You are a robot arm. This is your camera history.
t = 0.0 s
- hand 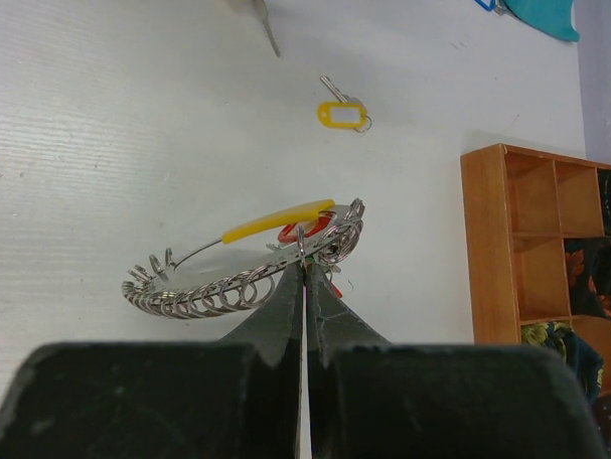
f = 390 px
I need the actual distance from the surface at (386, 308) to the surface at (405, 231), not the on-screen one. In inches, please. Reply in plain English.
My estimate is 2.9 in.

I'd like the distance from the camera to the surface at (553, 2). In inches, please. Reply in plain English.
About 20.4 in from the camera.

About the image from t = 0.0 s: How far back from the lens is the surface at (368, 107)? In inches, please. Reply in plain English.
The surface at (368, 107) sits about 14.2 in away.

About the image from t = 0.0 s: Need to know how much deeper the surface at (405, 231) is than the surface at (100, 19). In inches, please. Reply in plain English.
by 4.0 in

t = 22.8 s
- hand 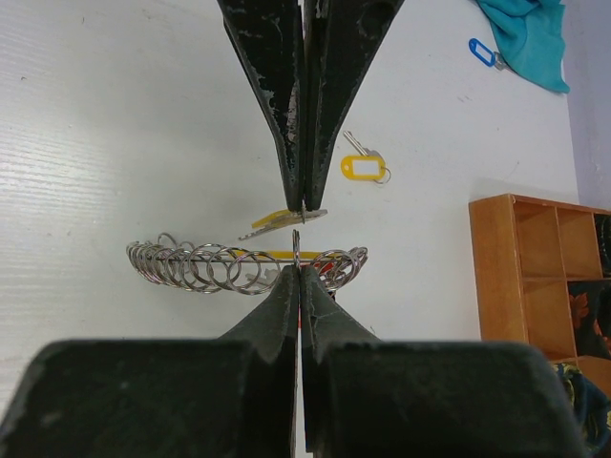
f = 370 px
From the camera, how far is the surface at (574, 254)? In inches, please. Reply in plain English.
It's roughly 18.1 in from the lens.

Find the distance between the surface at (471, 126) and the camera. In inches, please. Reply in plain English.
Close to 17.3 in.

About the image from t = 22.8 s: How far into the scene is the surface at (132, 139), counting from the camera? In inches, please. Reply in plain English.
I'd say 10.0 in.

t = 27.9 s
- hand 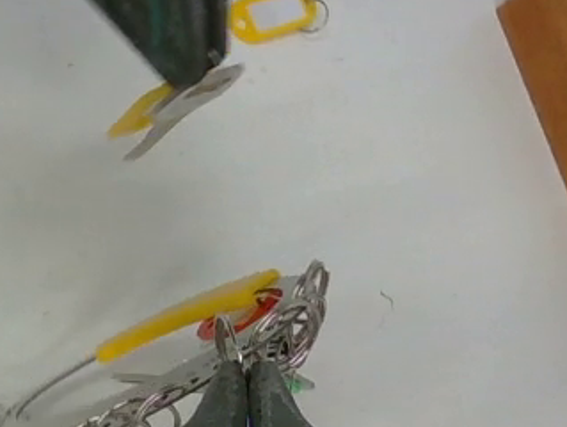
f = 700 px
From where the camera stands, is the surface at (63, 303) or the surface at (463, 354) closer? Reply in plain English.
the surface at (63, 303)

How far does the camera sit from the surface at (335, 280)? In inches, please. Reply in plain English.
The surface at (335, 280) sits about 12.7 in away.

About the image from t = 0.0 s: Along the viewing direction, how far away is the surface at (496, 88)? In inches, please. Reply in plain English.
The depth is 17.9 in.

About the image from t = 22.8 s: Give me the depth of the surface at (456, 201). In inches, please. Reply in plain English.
I'd estimate 16.0 in.

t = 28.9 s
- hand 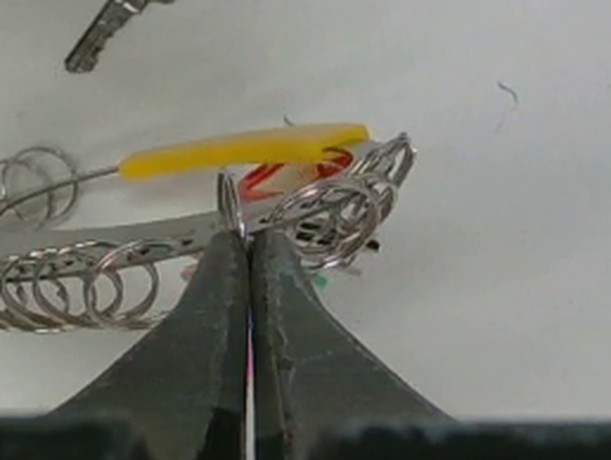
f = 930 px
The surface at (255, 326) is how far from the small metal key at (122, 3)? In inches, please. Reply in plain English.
It's about 7.3 in.

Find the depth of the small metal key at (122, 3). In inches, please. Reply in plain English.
Around 10.6 in.

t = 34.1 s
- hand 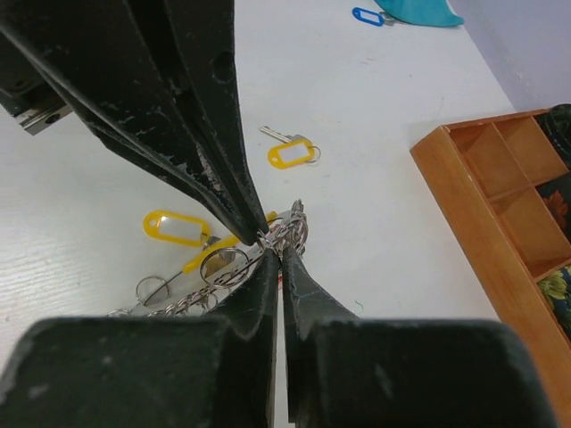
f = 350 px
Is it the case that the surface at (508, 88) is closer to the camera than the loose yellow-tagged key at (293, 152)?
nope

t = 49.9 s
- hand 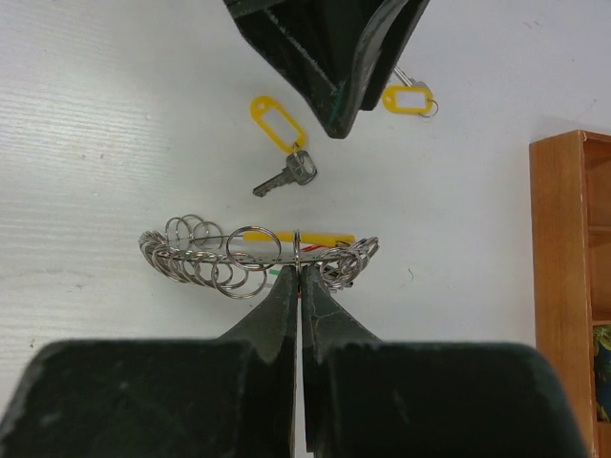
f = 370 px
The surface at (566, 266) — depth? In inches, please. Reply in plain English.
Approximately 13.0 in.

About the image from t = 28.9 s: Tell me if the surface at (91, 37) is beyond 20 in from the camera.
nope

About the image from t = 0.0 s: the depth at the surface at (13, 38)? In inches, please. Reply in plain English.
It's about 9.5 in away.

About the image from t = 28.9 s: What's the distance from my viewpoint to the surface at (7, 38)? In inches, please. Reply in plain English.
10.3 in, roughly.

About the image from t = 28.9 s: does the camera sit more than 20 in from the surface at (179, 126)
nope

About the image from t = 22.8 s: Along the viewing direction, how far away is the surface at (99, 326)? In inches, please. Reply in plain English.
9.0 in.

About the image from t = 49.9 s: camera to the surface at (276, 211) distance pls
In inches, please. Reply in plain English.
Somewhere near 10.7 in.

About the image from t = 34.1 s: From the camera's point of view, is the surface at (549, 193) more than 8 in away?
yep

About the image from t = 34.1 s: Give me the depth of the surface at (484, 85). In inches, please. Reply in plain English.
19.9 in.

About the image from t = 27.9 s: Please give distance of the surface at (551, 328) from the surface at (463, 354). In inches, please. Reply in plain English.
Roughly 2.5 in in a straight line.

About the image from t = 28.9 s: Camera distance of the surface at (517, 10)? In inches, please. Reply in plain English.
Looks like 12.3 in.

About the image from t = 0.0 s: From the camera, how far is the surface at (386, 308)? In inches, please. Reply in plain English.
13.6 in from the camera.

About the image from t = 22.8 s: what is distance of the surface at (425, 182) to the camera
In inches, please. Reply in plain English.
15.2 in.

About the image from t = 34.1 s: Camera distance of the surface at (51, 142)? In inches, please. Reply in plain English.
The camera is 9.9 in from the surface at (51, 142).

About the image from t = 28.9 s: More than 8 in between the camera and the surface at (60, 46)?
yep

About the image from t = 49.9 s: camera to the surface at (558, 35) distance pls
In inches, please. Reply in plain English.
15.6 in, roughly.

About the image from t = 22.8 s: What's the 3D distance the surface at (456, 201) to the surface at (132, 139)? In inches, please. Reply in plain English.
Around 12.8 in.

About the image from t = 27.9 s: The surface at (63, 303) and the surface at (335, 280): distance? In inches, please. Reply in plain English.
I get 4.9 in.

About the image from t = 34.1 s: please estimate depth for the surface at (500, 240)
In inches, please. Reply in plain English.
About 12.6 in from the camera.

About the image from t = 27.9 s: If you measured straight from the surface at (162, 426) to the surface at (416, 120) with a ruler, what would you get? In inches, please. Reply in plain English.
Around 8.0 in, point to point.

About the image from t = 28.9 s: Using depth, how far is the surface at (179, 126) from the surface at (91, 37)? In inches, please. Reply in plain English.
Close to 1.5 in.

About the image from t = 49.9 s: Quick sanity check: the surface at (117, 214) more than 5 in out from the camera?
yep

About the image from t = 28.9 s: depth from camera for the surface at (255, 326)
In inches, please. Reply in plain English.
About 4.3 in.

